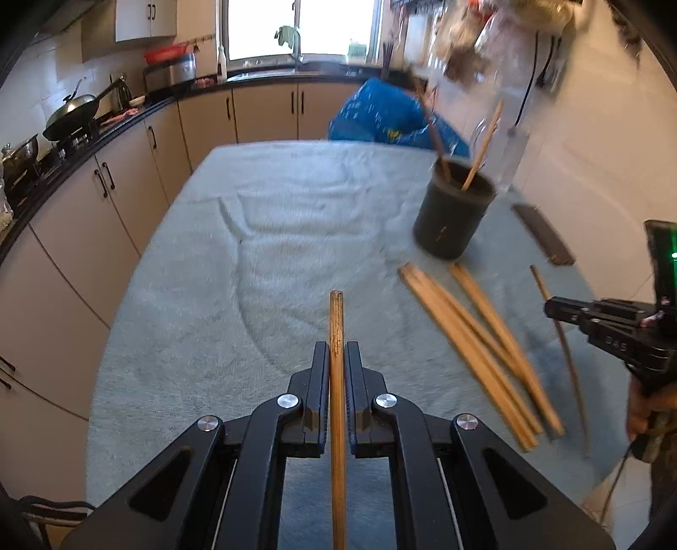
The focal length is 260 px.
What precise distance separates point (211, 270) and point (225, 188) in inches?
7.12

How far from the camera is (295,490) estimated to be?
0.463ft

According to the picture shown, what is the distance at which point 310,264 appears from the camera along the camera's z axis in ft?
0.92

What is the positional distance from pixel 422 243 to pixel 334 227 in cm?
11.1

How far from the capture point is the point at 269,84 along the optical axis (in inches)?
41.84

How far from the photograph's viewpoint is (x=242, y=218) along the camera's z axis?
323 mm

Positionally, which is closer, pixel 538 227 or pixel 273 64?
pixel 538 227

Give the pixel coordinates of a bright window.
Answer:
(296, 24)

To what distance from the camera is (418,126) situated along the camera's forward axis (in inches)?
27.61

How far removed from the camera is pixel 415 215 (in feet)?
1.17

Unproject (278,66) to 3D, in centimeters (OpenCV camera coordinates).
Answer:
(-40.8, -150.4, 131.9)

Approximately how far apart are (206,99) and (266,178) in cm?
124.8

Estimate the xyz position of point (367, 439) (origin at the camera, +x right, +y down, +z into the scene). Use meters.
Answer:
(0.008, 0.044, 0.062)

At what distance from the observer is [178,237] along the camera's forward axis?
0.964ft

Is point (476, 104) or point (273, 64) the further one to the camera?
point (273, 64)

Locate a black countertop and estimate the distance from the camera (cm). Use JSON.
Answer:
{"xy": [262, 78], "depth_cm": 102.7}

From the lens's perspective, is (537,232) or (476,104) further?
(476,104)

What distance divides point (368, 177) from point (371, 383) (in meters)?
0.39

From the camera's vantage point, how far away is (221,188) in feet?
1.22
